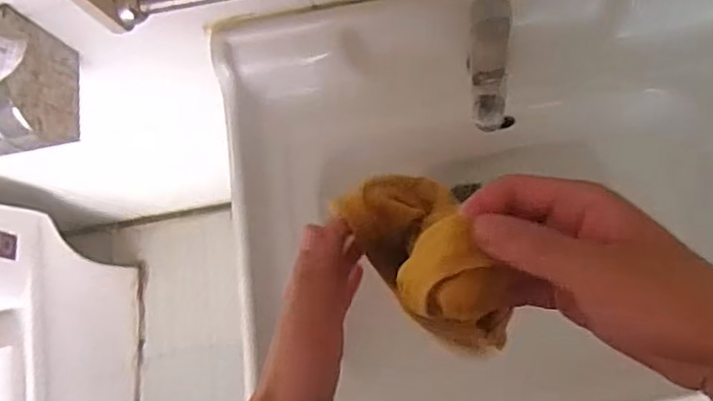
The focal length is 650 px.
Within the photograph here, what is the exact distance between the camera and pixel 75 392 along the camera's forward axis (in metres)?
1.292

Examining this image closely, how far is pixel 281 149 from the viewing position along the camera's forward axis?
744 millimetres

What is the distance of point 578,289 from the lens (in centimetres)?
29.0

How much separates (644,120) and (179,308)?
115.0 centimetres

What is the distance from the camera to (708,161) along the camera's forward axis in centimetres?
67.6

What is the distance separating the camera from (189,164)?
5.222 ft

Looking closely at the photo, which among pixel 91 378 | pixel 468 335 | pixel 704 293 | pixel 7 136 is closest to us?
pixel 704 293

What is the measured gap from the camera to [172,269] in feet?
5.035

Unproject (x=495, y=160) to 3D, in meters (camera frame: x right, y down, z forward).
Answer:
(0.169, -0.049, 0.769)

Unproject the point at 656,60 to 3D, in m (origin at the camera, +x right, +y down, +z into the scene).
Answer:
(0.336, -0.157, 0.691)

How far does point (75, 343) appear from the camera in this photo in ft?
4.230

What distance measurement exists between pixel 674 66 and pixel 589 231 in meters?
0.483

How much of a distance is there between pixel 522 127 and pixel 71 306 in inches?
36.65

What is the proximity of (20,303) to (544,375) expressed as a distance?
0.870m

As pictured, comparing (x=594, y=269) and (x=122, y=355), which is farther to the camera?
(x=122, y=355)

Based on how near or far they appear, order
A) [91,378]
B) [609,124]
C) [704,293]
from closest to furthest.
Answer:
[704,293] < [609,124] < [91,378]

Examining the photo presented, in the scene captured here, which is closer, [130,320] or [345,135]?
[345,135]

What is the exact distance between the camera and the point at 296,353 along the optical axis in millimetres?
393

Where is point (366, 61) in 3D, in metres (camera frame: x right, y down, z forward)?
(0.013, -0.163, 0.751)

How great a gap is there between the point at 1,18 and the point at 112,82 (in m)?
0.811

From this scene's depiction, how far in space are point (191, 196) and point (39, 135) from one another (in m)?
0.943

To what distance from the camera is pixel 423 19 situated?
2.365 feet
